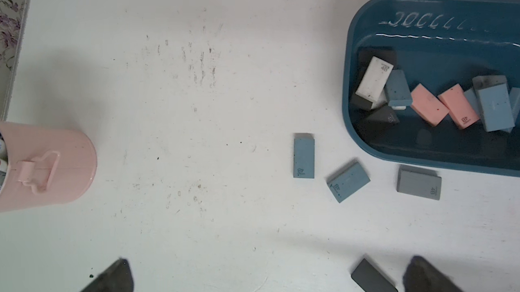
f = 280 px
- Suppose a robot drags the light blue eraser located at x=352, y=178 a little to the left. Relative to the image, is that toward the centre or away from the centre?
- Toward the centre
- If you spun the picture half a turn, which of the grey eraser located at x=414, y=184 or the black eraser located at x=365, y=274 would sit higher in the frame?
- The black eraser
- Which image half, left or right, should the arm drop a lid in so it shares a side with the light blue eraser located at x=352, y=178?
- Right
